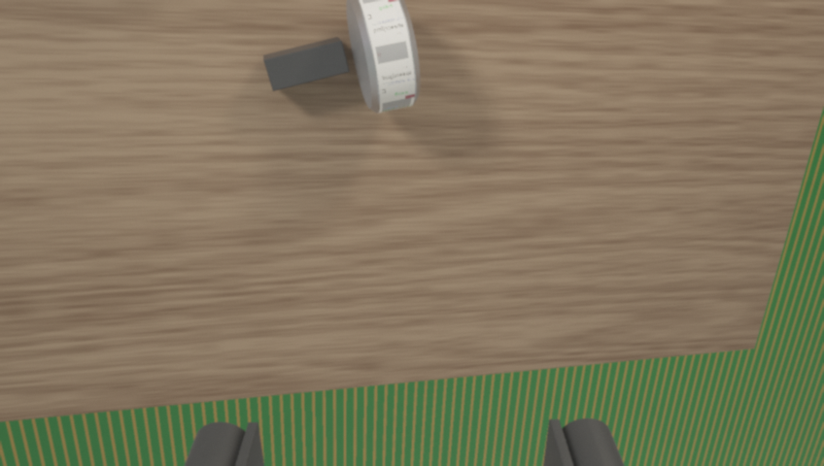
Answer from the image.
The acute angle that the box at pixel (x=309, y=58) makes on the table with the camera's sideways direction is 12°.
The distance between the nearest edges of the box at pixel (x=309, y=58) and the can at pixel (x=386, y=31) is 0.8cm.
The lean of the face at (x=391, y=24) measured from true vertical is 61°.
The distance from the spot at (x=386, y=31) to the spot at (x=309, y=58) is 7.3cm.
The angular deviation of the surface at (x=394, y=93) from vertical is 54°.
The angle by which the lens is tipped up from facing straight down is 26°.
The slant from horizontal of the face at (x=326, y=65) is 0°.
